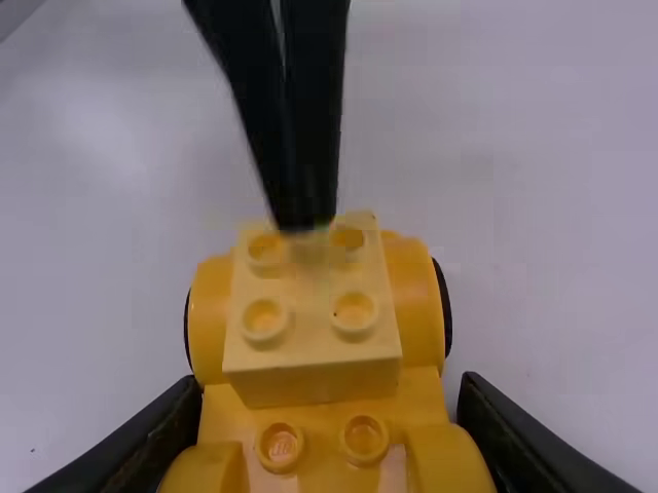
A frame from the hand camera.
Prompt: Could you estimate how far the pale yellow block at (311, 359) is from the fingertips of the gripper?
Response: Approximately 1.1 in.

